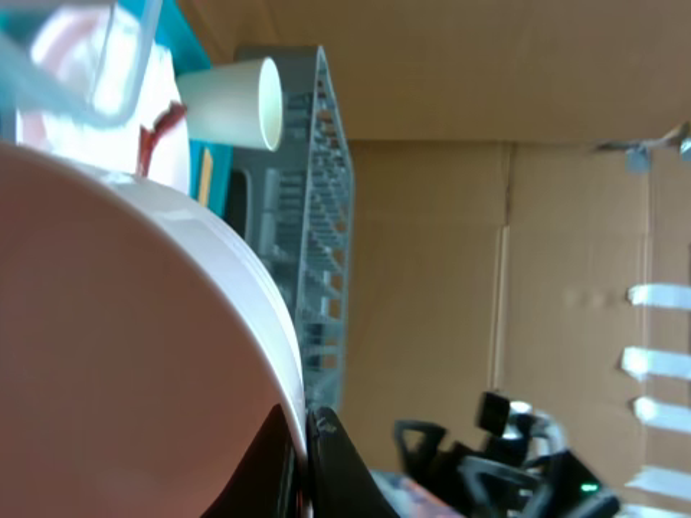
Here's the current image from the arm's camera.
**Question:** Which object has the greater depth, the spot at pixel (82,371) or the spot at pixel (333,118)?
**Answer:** I'd go with the spot at pixel (333,118).

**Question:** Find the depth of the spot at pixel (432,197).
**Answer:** I'd estimate 117.5 centimeters.

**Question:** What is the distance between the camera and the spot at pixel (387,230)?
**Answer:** Looks like 117.0 centimeters.

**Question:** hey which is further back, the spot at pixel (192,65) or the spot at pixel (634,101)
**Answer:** The spot at pixel (634,101).

